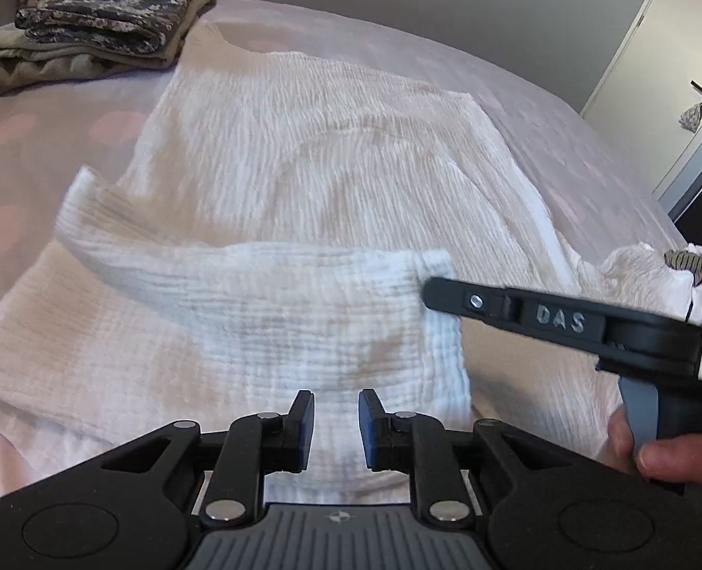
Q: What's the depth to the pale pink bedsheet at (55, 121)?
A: 30.1 cm.
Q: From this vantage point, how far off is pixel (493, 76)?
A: 92.7 cm.
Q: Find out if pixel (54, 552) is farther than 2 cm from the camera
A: Yes.
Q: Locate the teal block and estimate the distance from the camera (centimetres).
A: Not in this picture.
